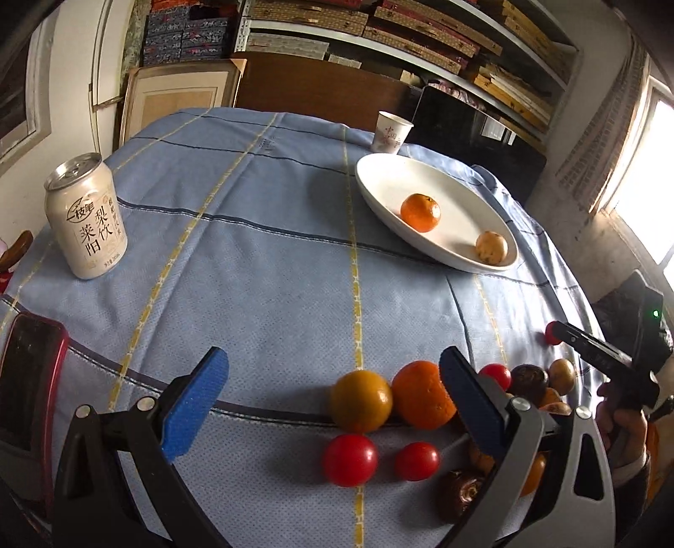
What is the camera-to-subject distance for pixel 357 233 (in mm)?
270

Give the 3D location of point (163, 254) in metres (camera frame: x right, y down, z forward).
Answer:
(-0.145, -0.020, 0.188)

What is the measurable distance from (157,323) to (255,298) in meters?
0.077

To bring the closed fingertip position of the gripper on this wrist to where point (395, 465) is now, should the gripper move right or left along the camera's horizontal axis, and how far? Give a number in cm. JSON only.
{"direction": "right", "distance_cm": 3.8}

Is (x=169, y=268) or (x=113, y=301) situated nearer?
(x=113, y=301)

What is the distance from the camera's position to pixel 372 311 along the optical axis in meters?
0.208

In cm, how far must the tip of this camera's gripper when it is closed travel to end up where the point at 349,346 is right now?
5.4

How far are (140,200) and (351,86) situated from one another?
1.183 m

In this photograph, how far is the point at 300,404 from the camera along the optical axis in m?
0.145

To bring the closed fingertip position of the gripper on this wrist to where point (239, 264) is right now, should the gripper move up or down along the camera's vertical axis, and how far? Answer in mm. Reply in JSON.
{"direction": "up", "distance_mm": 46}

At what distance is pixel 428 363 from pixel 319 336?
7.7cm

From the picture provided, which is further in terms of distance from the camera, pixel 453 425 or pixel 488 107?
pixel 488 107

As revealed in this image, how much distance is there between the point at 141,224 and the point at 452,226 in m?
0.385

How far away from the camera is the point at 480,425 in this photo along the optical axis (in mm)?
66

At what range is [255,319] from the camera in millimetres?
176

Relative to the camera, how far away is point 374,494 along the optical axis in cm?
11.3

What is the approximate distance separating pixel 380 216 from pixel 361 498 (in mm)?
254

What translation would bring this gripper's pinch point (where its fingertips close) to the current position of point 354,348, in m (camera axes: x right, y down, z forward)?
(0.016, 0.016, 0.051)

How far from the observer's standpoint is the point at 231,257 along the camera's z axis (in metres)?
0.206

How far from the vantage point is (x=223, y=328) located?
0.165 metres

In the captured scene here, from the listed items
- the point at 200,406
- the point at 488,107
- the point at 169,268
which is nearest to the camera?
the point at 200,406

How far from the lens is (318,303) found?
0.654 ft

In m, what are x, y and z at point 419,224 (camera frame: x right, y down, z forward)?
(0.096, -0.059, 0.273)

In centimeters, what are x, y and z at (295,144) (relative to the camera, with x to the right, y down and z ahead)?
(-6.5, -22.7, 39.9)

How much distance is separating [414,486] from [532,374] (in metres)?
0.144

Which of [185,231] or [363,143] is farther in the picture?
[363,143]

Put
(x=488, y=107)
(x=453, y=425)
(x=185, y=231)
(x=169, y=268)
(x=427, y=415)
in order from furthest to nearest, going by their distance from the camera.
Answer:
(x=488, y=107), (x=185, y=231), (x=169, y=268), (x=453, y=425), (x=427, y=415)
